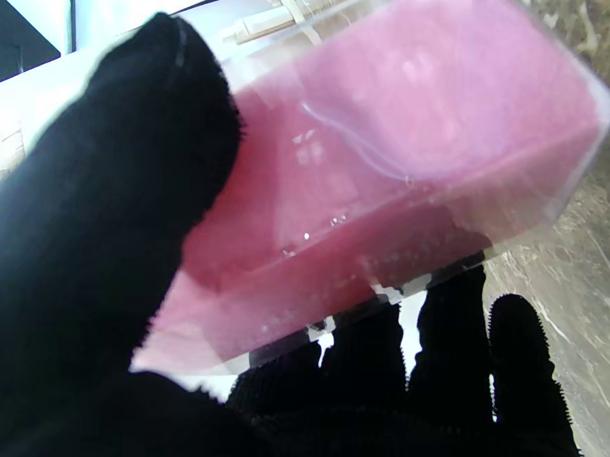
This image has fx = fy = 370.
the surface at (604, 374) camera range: 169 mm
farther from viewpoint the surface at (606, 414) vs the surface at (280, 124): The surface at (606, 414)
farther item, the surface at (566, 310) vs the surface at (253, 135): The surface at (566, 310)
